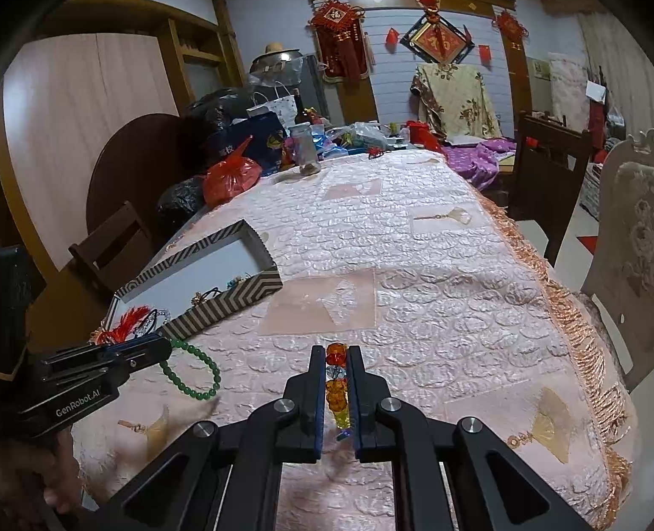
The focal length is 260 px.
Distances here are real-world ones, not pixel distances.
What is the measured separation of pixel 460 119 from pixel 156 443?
129.63 inches

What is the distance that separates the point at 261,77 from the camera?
1648 mm

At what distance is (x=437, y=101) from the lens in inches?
87.98

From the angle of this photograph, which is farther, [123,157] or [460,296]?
[123,157]

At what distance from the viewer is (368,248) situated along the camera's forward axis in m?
0.386

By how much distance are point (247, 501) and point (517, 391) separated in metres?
0.223

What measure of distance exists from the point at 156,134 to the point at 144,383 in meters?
1.510

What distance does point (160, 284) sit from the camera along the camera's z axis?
1.491 feet

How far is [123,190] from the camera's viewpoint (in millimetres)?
905

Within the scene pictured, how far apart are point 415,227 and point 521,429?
13.13 inches

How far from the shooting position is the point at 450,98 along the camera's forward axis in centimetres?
220.7

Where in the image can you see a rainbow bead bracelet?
[337, 394]

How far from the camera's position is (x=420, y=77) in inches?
82.96

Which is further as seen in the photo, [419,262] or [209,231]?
[209,231]

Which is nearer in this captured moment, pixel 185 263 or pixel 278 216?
pixel 185 263

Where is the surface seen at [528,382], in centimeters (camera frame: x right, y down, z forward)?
(17.6, 9.7, 15.9)

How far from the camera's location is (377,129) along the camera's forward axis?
916mm

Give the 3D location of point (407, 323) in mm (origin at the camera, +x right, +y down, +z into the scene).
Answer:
(83, 59, 255)
